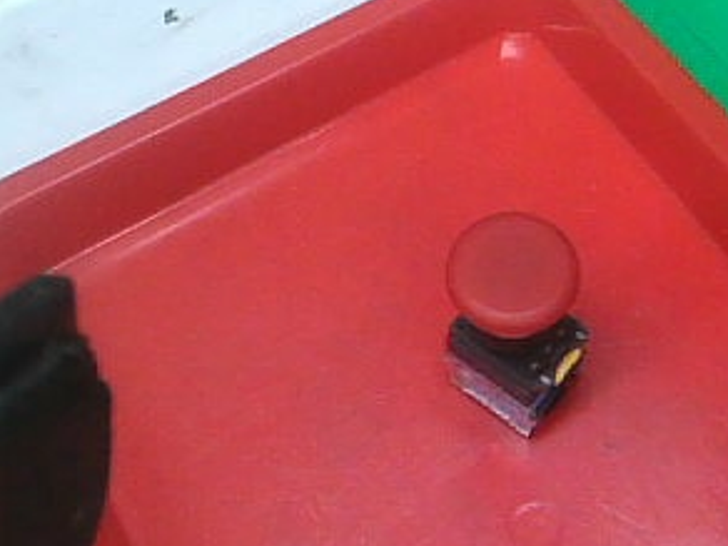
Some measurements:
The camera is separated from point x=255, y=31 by 50.0cm.
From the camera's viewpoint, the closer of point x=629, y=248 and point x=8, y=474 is point x=8, y=474.
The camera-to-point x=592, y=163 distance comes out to 44.5cm.
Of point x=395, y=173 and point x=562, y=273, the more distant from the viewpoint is point x=395, y=173.
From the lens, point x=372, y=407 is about 41.0cm away.
